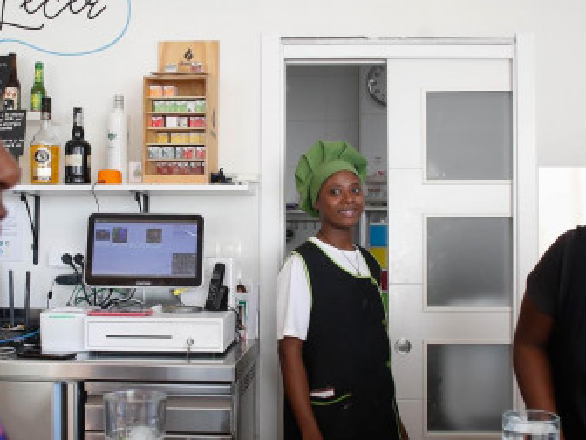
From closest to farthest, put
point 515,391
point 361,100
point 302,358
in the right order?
point 302,358 → point 515,391 → point 361,100

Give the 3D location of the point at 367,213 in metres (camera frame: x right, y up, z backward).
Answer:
(0.54, 0.04, -5.57)

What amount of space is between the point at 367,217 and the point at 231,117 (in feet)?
7.52

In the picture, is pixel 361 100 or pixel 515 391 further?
pixel 361 100

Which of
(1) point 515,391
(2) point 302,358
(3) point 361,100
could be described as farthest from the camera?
(3) point 361,100

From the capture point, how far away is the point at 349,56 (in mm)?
3490

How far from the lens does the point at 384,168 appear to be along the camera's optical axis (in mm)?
5774

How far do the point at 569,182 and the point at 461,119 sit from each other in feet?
1.79

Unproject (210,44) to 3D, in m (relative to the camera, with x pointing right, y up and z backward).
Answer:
(-0.37, 0.77, -3.47)

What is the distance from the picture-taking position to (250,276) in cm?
344

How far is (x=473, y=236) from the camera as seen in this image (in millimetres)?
3439

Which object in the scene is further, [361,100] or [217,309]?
[361,100]

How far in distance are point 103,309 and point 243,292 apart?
2.02 ft

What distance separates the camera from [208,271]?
3.42m

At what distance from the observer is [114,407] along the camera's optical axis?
1.16m

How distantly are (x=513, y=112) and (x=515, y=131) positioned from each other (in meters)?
0.09

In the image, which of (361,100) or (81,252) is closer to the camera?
(81,252)

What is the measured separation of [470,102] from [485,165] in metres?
0.29

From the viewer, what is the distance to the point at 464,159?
11.4ft

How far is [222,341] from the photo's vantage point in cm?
285

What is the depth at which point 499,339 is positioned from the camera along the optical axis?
134 inches

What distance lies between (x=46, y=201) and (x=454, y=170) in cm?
186

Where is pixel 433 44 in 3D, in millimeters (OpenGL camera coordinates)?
(625, 776, -3470)
